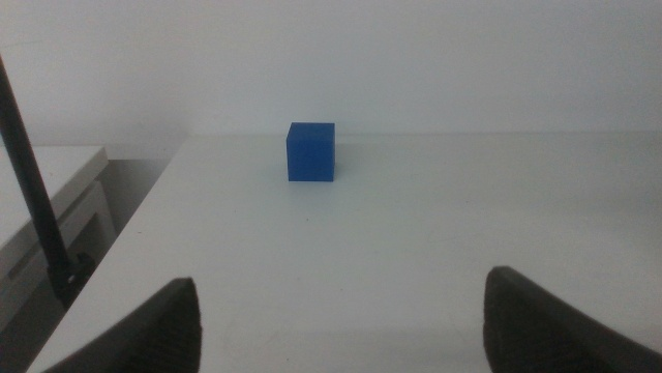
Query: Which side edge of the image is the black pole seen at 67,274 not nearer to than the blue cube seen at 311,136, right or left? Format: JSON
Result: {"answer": "right"}
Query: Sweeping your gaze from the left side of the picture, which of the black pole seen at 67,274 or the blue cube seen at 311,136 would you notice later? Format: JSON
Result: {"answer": "the blue cube"}
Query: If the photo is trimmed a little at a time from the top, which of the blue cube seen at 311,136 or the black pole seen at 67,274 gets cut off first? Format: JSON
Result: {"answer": "the blue cube"}
